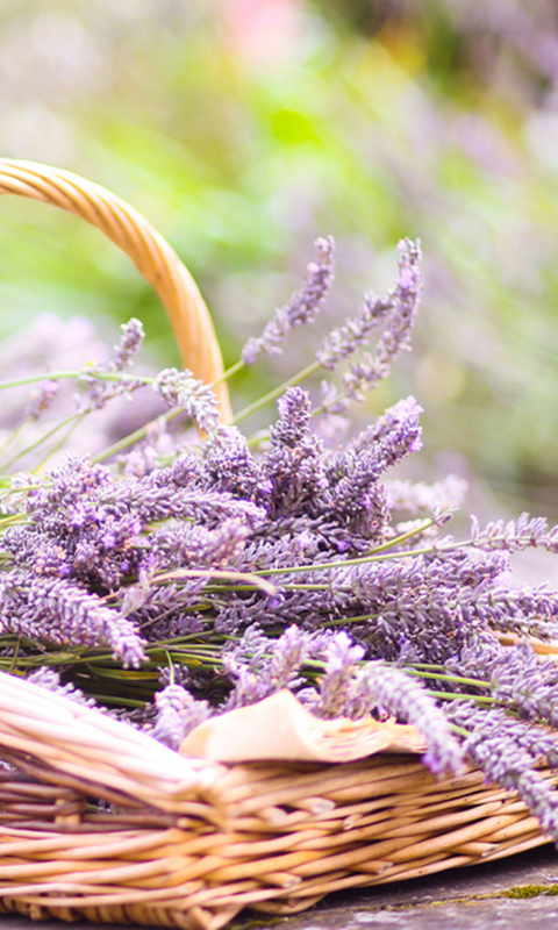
Input: Range to the purple lavender blossom near column 370, row 320? Reply in plain English.
Output: The scene depth at the purple lavender blossom near column 370, row 320 is 43.5 centimeters.
Input: I want to know how far pixel column 165, row 650 is from the camera. Reply in plain English.
Output: From where the picture was taken, pixel column 165, row 650 is about 37.8 centimeters away.
Input: Less than 70 centimeters between the lens and pixel column 297, row 514?
Output: yes
Input: What distance is pixel column 314, row 619 from the camera at? Reply in plain English.
Output: Pixel column 314, row 619 appears at a camera distance of 39.1 centimeters.
